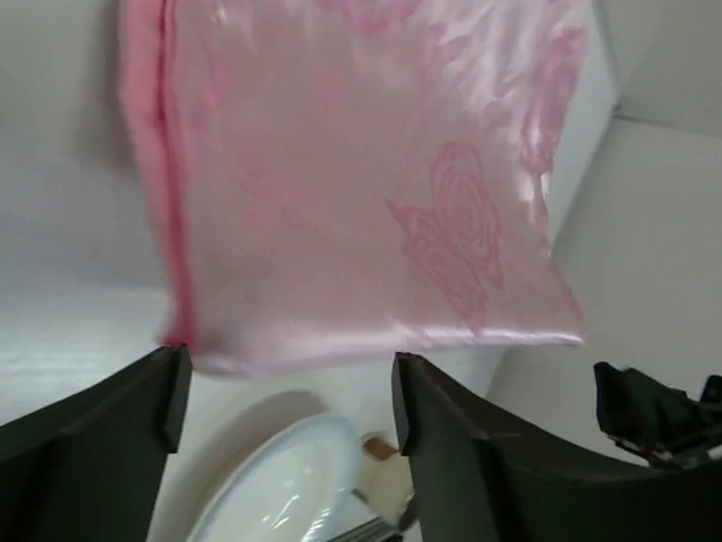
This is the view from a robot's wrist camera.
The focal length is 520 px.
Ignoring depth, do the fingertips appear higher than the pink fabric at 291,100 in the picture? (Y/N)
N

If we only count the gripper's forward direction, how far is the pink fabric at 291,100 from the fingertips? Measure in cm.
18.6

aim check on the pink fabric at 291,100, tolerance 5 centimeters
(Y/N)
Y

